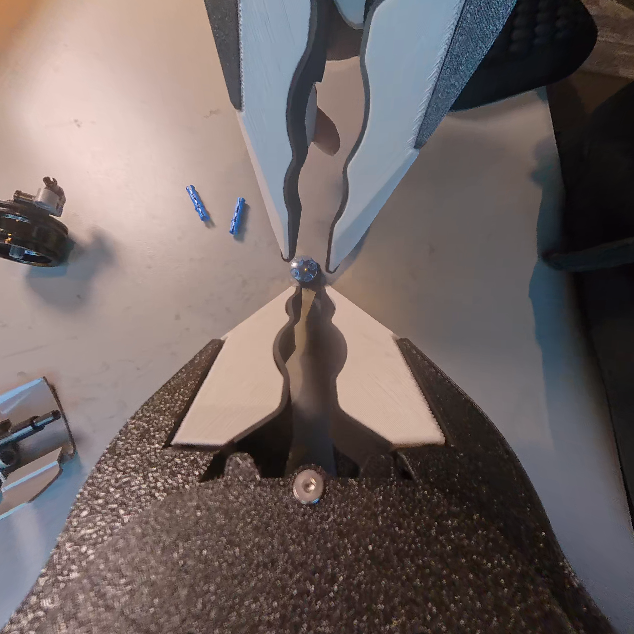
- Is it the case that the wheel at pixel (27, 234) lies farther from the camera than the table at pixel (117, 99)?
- no
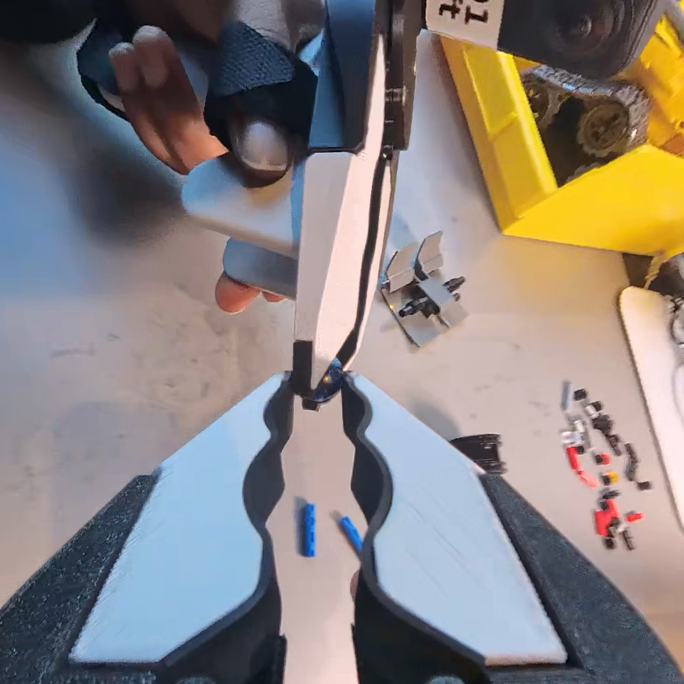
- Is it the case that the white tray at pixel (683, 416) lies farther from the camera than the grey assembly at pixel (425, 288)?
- yes
